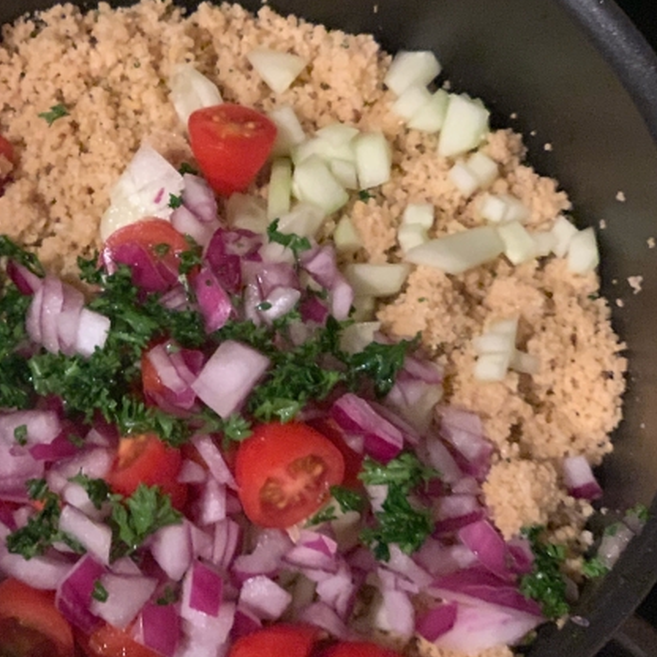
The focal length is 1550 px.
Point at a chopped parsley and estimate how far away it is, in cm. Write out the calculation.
Position in the image: (397, 506)
Endpoints: (386, 561), (400, 454)
Apparent size = √((400 − 386)² + (561 − 454)²) = 108 px
Physical size ≈ 2.5 cm
Distance from the camera = focal length × physical size ÷ apparent size = 1550 × 2.5 ÷ 108 = 35.9 cm
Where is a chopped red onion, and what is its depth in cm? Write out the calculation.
Position in the image: (487, 629)
Endpoints: (435, 641), (542, 619)
Apparent size = √((542 − 435)² + (641 − 619)²) = 109 px
Physical size ≈ 2.5 cm
Distance from the camera = focal length × physical size ÷ apparent size = 1550 × 2.5 ÷ 109 = 35.6 cm
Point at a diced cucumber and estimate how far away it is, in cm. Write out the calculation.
Position in the image: (458, 250)
Endpoints: (406, 259), (501, 242)
Apparent size = √((501 − 406)² + (259 − 242)²) = 97 px
Physical size ≈ 2.4 cm
Distance from the camera = focal length × physical size ÷ apparent size = 1550 × 2.4 ÷ 97 = 38.4 cm
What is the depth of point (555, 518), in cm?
36.8
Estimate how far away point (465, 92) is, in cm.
42.0
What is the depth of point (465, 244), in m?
0.392
